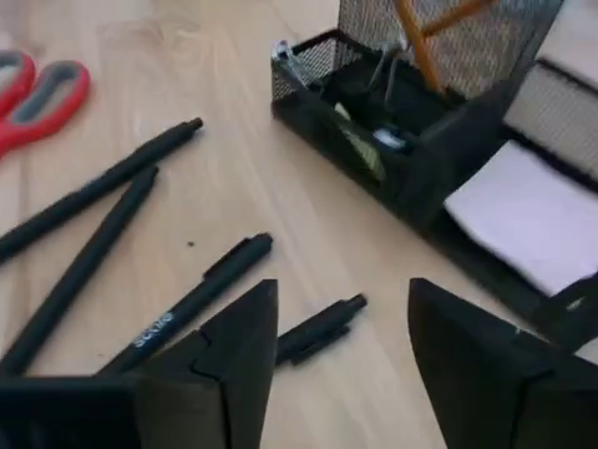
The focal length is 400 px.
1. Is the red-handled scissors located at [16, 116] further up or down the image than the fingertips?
In the image, the red-handled scissors located at [16, 116] appears further up.
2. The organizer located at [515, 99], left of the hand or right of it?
Right, as far as I can tell.
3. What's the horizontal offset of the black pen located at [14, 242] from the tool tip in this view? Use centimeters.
Around 14.7 cm to the left.
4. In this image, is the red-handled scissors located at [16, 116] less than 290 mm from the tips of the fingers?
yes
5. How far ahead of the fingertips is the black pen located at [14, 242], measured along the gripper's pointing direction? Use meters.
Roughly 0.078 m.
